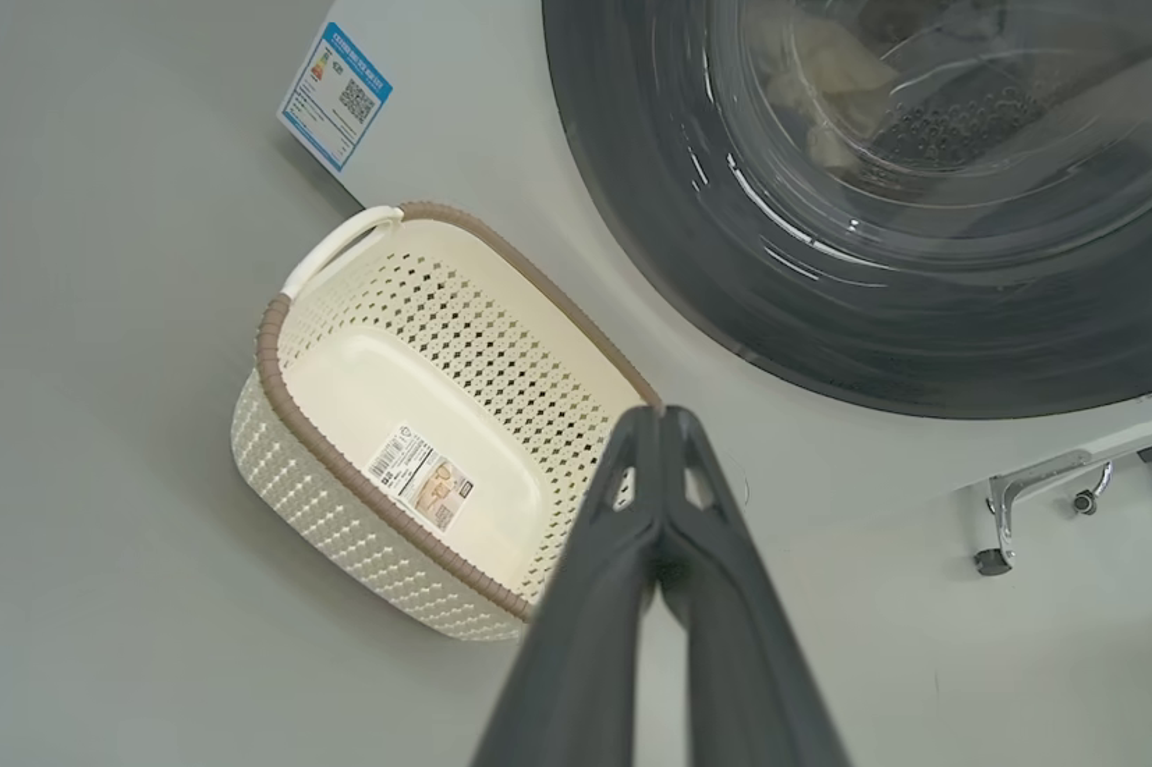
Operator: Which direction, right or left, gets the big white front-loading washing machine at pixel 1006,148 over to the label sticker?
Robot: left
Operator: Based on the image, is the label sticker less than 13cm across? (Y/N)
Robot: Y
